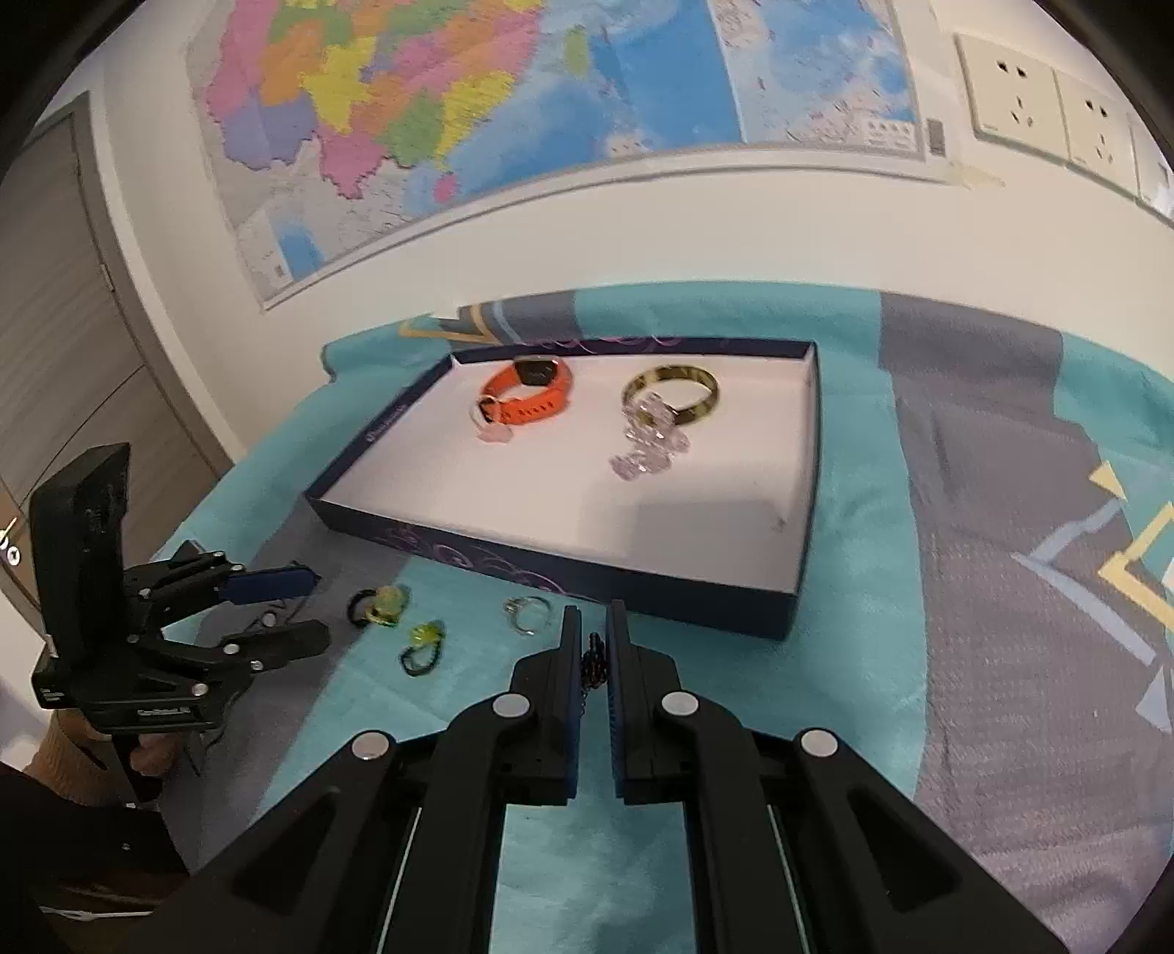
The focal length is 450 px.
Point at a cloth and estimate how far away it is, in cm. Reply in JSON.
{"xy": [963, 641], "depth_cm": 12.4}
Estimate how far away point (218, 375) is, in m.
0.875
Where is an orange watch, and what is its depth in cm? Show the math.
Pixel: (536, 372)
Opposite edges: (478, 399), (571, 380)
Size in pixels = √((571 − 478)² + (399 − 380)²) = 95 px
Actual size ≈ 6.7 cm
Depth = focal length × actual size / size in pixels = 450 × 6.7 / 95 = 31.7 cm
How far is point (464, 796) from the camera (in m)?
0.054
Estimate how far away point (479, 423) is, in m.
0.319
